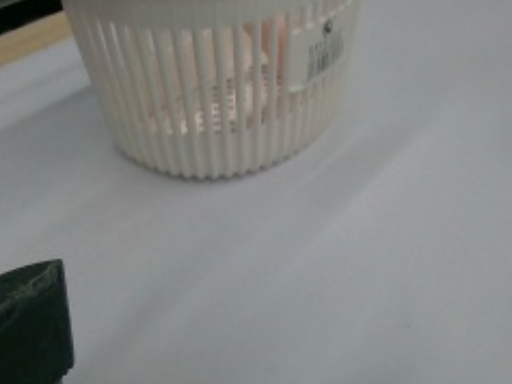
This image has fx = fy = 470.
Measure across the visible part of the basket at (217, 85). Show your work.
Actual size: about 13.2 cm
Edge pixels: (91, 84), (344, 84)
Apparent size = 344 - 91 = 253 px
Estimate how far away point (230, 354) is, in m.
0.185
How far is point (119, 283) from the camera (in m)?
0.209
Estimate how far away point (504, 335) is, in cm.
18.9
